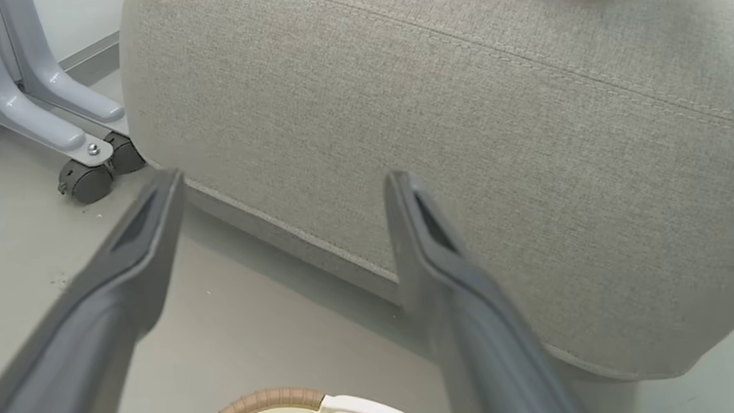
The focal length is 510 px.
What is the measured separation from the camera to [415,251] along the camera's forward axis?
0.091 m

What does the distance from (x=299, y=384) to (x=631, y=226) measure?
319 millimetres

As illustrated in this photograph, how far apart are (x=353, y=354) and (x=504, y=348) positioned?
1.569 ft

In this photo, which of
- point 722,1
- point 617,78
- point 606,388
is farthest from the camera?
point 606,388

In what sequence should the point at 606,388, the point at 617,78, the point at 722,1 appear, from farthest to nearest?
the point at 606,388, the point at 722,1, the point at 617,78

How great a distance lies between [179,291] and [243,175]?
0.582 feet

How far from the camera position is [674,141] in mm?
329

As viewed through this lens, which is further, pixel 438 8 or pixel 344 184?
pixel 344 184

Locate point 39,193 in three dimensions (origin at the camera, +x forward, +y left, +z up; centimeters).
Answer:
(57.7, 41.7, 1.3)

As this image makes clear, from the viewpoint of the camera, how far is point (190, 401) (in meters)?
0.462

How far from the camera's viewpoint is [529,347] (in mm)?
75

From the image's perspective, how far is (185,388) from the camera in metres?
0.468

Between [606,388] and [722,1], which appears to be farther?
[606,388]

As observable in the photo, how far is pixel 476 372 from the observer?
74 mm

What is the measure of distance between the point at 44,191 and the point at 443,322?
0.654 m

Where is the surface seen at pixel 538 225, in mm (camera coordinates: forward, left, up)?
(369, -114, -12)

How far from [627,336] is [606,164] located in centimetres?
14.3

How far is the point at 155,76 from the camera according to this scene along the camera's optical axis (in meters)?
0.415

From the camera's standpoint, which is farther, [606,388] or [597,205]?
[606,388]

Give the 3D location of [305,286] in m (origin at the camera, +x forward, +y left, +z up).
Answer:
(0.572, 0.070, -0.089)

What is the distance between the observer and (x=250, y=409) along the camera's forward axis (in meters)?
0.324

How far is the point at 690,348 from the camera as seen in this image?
1.365 ft

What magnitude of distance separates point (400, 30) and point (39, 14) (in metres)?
0.547
